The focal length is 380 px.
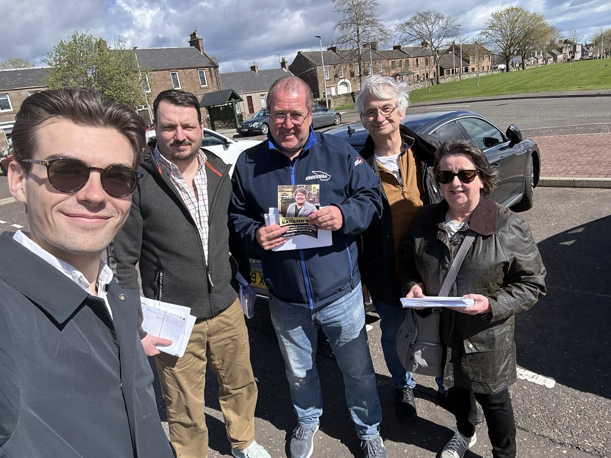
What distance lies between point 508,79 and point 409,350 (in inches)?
1760

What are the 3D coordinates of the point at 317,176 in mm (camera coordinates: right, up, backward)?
(71, 302, -2199)

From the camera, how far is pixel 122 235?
2082 mm

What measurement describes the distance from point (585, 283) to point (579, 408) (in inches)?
74.7

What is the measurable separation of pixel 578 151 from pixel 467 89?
99.1 feet

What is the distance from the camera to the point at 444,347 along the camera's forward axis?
219 centimetres

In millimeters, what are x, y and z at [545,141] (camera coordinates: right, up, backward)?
(6602, 2401, -10570)

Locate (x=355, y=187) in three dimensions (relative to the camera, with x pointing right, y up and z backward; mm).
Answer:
(292, 244, -2262)

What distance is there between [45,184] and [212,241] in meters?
1.21

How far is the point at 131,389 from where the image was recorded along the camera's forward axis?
1167 mm

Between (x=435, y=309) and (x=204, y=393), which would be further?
(x=204, y=393)

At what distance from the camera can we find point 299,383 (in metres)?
2.56

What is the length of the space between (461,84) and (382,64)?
27.1m

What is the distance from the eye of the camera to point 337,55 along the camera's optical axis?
61.7 m

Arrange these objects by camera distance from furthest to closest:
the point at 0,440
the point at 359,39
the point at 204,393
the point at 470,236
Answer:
the point at 359,39 → the point at 204,393 → the point at 470,236 → the point at 0,440

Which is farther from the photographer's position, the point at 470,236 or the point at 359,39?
the point at 359,39

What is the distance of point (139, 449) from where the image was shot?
3.88 ft

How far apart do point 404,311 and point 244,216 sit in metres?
1.28

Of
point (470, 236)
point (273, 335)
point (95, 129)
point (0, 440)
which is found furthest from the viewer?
point (273, 335)

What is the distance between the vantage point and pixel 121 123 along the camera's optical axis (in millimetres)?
1264

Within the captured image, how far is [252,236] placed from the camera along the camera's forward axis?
86.2 inches

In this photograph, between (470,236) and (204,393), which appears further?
(204,393)

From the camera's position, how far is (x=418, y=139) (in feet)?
8.54
